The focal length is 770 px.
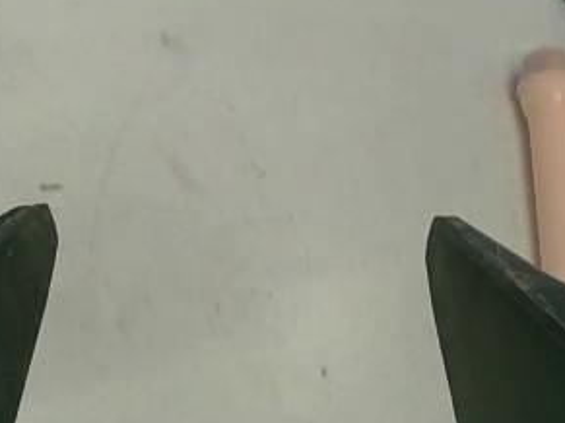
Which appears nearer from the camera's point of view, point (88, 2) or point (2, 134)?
point (2, 134)

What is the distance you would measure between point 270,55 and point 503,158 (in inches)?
7.77

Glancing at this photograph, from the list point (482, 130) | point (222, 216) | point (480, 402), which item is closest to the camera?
point (480, 402)

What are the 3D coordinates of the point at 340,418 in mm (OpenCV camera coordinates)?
(32, 115, 441)

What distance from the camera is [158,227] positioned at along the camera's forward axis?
43.3cm

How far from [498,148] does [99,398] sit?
0.348m

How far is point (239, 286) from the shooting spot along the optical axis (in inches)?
17.43

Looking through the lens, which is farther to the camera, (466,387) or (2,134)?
(2,134)

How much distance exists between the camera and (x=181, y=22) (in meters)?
0.491

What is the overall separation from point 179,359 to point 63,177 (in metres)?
0.117

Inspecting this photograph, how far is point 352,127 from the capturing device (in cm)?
52.3

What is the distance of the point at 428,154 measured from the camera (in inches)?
21.44

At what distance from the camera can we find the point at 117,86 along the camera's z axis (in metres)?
0.454

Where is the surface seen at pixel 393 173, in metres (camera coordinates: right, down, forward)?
(0.075, -0.026, 0.524)

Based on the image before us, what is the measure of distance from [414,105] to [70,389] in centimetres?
31.3

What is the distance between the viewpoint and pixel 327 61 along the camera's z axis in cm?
53.5

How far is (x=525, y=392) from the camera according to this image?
9.7 cm

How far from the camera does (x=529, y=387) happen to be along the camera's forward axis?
96 millimetres

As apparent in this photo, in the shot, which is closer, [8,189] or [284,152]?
[8,189]

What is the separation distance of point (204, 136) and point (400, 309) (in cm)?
16.3

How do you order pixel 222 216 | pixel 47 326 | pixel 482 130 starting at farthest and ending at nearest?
pixel 482 130 > pixel 222 216 > pixel 47 326

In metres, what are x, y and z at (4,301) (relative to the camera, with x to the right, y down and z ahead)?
(-0.045, 0.015, 0.125)

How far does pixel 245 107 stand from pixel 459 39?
21.4cm
